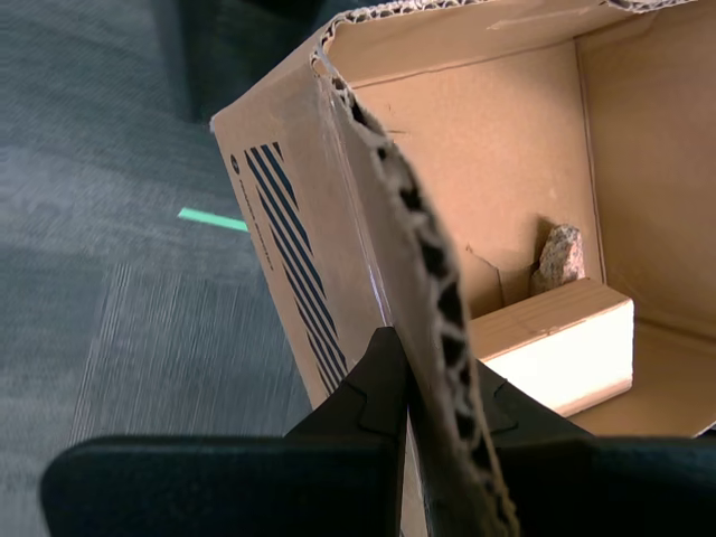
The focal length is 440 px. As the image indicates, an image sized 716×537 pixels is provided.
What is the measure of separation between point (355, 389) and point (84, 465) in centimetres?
4.1

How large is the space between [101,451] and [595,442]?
0.04 metres

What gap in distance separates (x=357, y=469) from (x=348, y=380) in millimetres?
40

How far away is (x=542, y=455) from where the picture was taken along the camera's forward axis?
44 millimetres

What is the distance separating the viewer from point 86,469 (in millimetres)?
35

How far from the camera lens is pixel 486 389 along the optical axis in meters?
0.07

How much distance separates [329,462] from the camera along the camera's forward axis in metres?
0.04

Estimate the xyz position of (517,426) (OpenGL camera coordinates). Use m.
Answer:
(0.020, -0.021, -0.060)

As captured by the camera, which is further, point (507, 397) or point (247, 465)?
point (507, 397)

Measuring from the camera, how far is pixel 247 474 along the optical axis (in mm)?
35

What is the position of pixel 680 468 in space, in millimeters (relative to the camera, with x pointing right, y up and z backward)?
(25, -16, -35)

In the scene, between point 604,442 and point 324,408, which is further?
point 324,408

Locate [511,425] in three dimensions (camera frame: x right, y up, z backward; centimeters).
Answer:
(2.0, -2.1, -6.0)

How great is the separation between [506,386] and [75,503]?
5.9 cm

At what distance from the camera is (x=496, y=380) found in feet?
0.25

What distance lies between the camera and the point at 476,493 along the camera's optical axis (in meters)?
0.06

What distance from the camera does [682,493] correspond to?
36mm

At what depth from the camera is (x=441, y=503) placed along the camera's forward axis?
7.9 centimetres

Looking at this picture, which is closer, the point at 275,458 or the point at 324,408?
the point at 275,458

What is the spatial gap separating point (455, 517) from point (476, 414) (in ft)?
0.07
